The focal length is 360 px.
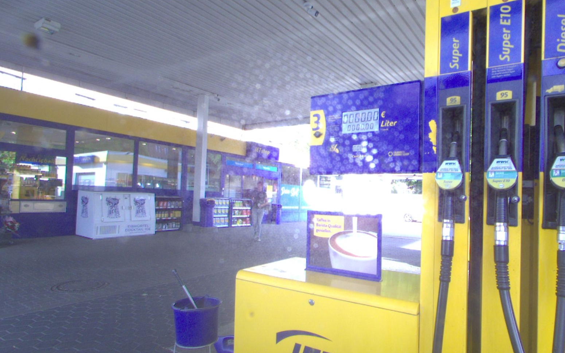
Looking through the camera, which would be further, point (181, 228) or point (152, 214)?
point (181, 228)

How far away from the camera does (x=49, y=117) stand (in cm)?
961

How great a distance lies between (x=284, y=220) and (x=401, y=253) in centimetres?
883

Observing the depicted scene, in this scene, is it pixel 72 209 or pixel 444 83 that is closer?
pixel 444 83

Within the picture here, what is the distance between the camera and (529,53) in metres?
1.11

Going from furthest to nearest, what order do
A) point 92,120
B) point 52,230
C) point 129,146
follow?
point 129,146 → point 92,120 → point 52,230

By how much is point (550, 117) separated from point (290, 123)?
15284 millimetres

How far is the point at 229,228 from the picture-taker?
44.9ft

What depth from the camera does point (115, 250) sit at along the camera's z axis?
8480 millimetres

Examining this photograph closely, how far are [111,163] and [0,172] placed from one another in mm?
6780

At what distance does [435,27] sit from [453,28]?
6 cm

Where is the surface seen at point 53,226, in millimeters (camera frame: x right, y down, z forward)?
(-6005, 1270, 9761)

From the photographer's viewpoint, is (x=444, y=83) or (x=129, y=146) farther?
(x=129, y=146)

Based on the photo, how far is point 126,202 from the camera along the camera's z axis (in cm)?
1043

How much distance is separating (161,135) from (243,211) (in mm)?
4524

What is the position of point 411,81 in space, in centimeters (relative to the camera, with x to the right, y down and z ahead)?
(45, -32, 124)

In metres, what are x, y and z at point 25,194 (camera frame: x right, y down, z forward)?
(-7.72, 0.53, 11.26)

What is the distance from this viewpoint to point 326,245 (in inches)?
428

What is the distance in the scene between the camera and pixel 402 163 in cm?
122

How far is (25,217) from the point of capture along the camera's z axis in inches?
366

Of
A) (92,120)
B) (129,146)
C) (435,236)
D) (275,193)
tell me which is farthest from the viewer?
(275,193)

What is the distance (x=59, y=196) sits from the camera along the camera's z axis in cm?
992

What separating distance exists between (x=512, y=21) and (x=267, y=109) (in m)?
13.6
